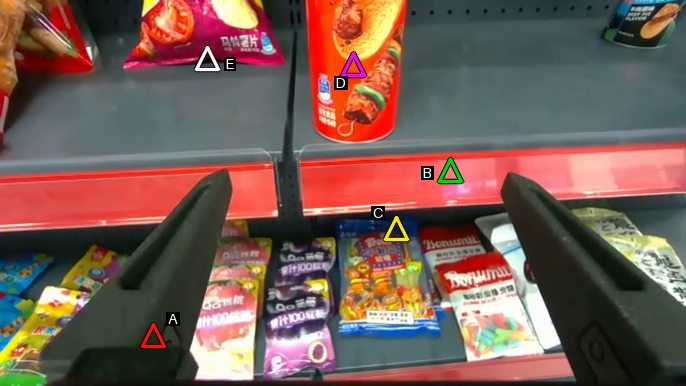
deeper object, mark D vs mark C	mark C
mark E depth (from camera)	0.38 m
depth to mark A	0.07 m
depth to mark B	0.25 m
